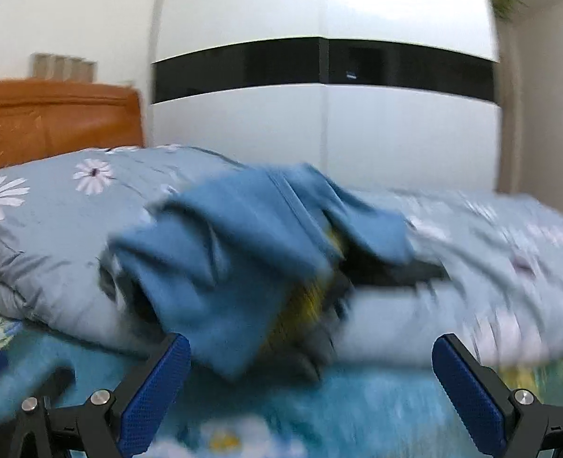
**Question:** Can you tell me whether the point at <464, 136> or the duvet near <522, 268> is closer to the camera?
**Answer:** The duvet near <522, 268>

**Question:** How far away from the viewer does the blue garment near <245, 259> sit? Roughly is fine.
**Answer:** 201 mm

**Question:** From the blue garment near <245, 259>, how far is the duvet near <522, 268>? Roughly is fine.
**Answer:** 425 mm

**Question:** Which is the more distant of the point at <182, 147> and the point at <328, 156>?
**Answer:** The point at <328, 156>

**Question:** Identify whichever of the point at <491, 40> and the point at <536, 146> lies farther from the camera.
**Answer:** The point at <536, 146>

